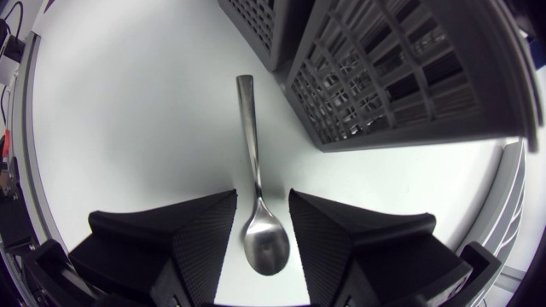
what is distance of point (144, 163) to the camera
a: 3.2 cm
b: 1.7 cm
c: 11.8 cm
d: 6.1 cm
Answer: c
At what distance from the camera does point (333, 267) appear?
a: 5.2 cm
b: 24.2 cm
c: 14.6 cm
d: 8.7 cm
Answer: a
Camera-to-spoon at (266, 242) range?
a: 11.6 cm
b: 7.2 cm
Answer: a
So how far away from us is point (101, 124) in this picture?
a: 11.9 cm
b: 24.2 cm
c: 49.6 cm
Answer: a
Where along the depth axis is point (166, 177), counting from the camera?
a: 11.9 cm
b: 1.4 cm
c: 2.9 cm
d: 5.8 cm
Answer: a
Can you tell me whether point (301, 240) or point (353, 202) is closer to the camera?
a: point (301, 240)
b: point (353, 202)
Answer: a
